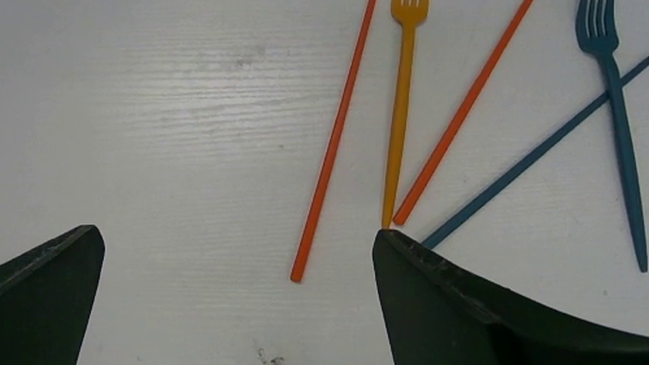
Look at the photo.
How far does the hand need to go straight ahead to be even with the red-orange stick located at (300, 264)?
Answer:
2.9 in.
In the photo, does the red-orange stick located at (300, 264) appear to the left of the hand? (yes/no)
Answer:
No.
